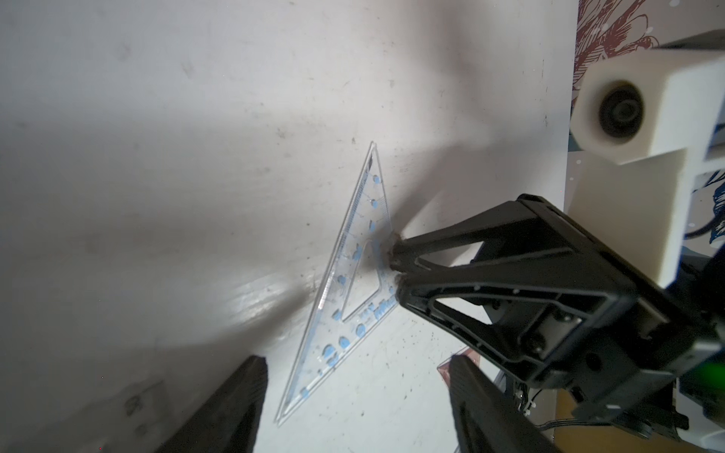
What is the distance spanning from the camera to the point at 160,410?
7.8cm

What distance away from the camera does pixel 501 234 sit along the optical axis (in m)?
0.136

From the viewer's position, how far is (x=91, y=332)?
6.6cm

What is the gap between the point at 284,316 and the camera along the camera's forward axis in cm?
10.4

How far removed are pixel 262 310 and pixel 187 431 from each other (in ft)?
0.129

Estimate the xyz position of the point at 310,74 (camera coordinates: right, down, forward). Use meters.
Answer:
(-0.018, -0.053, 0.098)

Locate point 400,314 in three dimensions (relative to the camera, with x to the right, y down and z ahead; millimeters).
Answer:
(26, 54, 159)

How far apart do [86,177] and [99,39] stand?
0.031 metres

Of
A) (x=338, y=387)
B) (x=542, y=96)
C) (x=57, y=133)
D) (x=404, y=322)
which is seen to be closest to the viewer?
(x=57, y=133)

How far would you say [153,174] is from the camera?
0.070 m

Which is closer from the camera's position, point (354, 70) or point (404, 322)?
point (354, 70)

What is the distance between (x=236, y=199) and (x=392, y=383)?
5.54 inches

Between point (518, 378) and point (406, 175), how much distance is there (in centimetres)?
11.0

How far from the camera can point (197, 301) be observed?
82 mm

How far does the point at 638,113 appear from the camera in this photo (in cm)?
8.4

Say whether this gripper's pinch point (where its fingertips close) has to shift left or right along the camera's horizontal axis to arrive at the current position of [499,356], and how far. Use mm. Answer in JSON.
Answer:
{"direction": "right", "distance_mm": 62}

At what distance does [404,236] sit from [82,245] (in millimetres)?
133

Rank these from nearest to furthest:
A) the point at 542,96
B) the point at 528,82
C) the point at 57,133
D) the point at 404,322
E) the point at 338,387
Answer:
the point at 57,133, the point at 338,387, the point at 404,322, the point at 528,82, the point at 542,96

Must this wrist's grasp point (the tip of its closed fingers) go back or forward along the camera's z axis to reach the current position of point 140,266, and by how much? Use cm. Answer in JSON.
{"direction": "back", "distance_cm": 2.4}

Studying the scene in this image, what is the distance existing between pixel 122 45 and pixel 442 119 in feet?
0.509

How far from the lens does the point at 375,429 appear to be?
0.500 ft

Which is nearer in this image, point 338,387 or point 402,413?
point 338,387

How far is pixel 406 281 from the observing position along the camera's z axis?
0.131 metres

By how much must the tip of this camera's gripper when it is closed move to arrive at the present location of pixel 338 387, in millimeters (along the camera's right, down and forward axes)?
(-10, 28, 33)

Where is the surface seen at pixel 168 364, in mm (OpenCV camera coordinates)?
(-59, 41, 78)

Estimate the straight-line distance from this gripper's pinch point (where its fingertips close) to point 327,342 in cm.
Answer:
3.0
